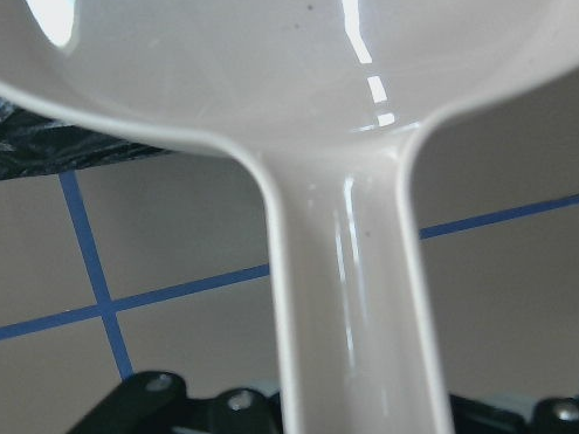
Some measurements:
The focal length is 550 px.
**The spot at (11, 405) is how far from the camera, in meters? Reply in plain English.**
0.417 m, roughly.

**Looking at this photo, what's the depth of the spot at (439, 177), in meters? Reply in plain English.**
0.443 m or so.

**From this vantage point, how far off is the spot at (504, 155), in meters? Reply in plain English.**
Its depth is about 0.454 m.

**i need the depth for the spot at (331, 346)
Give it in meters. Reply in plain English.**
0.117 m, roughly.

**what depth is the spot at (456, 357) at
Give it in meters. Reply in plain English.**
Approximately 0.521 m.

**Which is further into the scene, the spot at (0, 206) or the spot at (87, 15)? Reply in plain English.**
The spot at (0, 206) is farther.

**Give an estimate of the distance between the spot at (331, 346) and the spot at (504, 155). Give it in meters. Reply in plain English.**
They're about 0.386 m apart.

